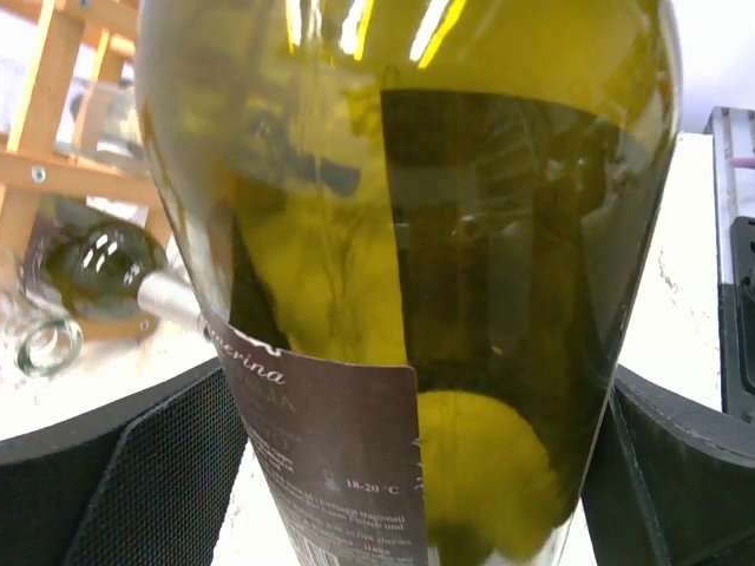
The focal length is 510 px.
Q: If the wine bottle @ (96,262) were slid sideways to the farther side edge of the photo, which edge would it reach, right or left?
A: right
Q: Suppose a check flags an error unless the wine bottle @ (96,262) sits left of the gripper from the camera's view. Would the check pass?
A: yes
